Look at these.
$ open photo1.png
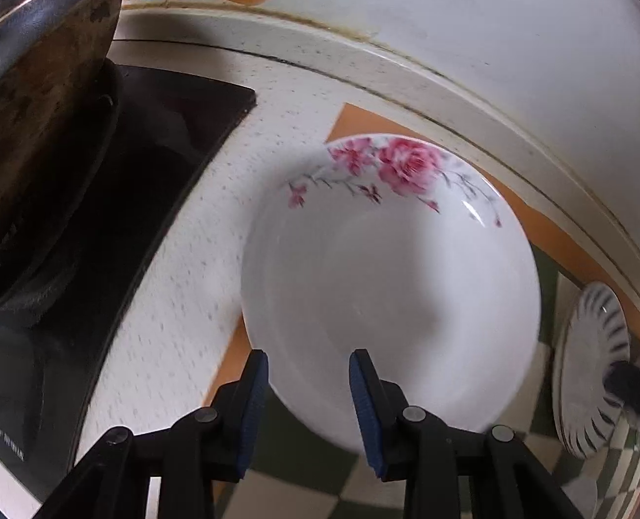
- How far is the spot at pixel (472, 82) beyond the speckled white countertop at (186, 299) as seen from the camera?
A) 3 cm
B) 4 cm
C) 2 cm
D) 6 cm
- B
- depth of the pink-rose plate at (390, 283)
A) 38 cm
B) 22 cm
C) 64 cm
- B
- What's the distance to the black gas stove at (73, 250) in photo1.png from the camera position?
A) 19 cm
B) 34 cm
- A
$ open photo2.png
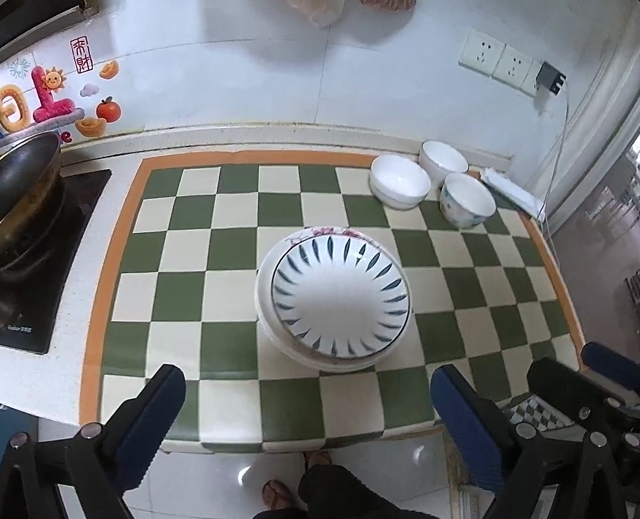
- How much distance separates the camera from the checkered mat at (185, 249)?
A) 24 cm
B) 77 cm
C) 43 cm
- C
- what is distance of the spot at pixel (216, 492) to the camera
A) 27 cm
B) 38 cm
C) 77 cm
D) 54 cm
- C
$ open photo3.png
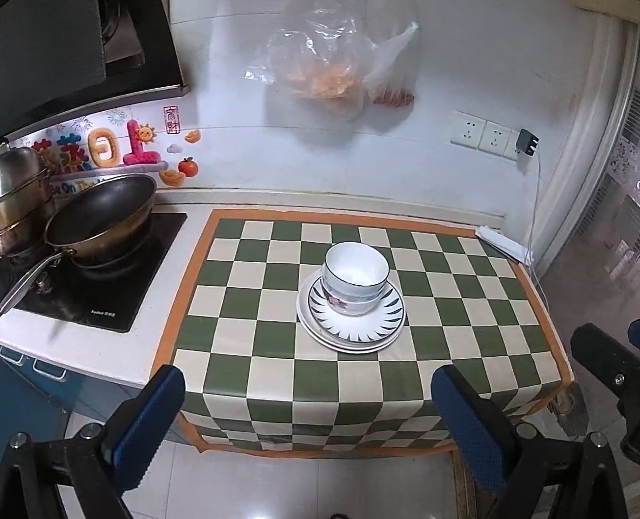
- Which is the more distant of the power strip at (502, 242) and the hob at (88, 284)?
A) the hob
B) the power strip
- B
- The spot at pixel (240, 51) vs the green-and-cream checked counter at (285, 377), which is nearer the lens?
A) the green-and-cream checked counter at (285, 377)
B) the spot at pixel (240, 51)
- A
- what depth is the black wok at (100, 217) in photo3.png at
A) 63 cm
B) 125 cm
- A
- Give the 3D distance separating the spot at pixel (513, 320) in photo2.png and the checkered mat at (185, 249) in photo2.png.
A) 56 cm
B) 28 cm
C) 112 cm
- A
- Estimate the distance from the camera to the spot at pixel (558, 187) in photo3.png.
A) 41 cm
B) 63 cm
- B
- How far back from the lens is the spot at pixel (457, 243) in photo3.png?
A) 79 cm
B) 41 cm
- A
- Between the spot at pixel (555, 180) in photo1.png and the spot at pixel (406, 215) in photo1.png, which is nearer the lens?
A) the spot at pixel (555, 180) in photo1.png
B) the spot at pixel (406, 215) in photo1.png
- B
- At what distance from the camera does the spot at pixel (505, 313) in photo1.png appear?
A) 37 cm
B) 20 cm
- B
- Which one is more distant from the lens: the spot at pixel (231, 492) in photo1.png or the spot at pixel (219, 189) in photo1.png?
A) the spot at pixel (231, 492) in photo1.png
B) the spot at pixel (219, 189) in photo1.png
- B
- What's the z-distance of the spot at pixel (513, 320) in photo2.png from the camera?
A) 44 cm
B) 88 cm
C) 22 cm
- A
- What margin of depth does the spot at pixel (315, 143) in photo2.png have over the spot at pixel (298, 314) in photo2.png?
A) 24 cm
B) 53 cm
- A
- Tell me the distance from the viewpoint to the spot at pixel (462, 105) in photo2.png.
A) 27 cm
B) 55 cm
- B
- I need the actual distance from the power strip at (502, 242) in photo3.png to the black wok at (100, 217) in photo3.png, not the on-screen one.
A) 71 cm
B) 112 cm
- B
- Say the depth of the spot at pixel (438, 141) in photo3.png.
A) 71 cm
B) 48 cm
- A
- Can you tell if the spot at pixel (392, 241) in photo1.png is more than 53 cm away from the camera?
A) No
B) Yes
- A
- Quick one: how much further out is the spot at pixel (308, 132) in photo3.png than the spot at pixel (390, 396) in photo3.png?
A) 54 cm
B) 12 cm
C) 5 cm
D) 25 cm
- D
